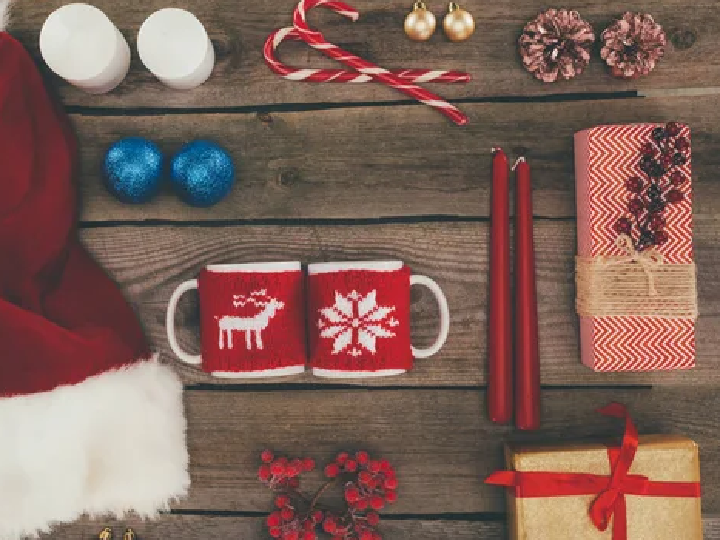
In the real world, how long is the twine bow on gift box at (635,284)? I'd put the twine bow on gift box at (635,284) at 100 mm.
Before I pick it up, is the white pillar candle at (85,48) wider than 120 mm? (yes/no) no
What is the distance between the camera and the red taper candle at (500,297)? Roughly 781 mm from the viewpoint.
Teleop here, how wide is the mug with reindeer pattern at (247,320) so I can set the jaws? It's about 116 mm across.
